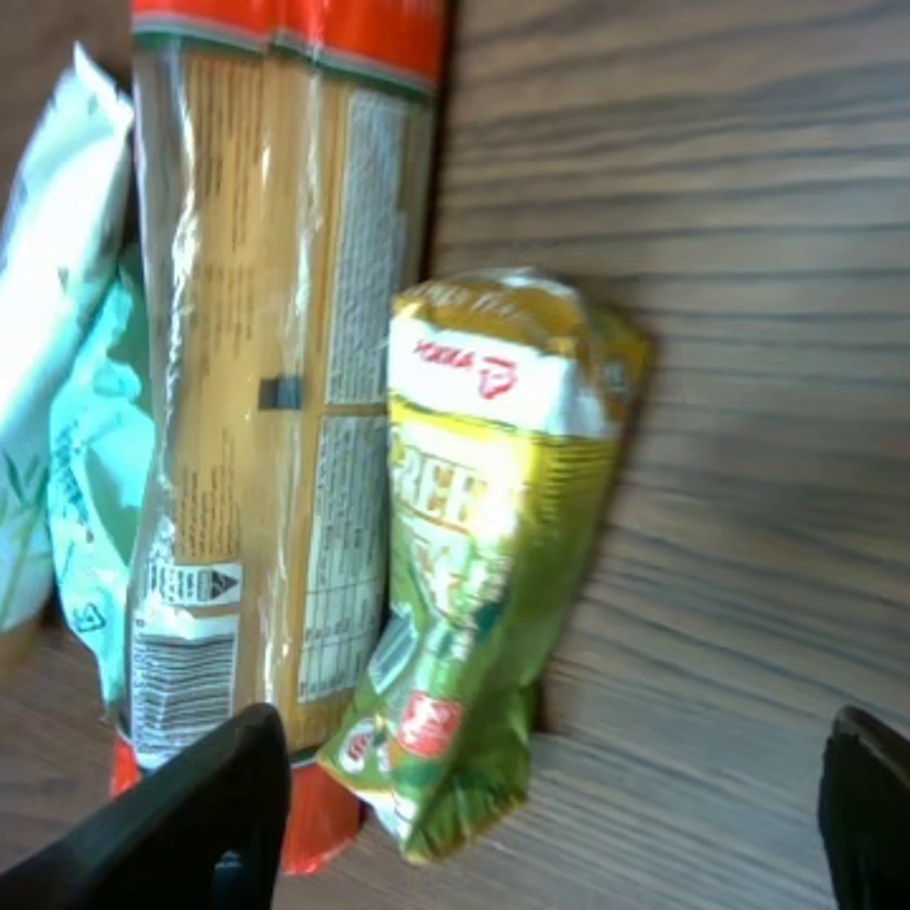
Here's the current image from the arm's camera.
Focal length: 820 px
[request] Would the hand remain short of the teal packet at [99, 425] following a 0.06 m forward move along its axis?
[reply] Yes.
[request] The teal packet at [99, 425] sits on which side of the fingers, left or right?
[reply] Left.
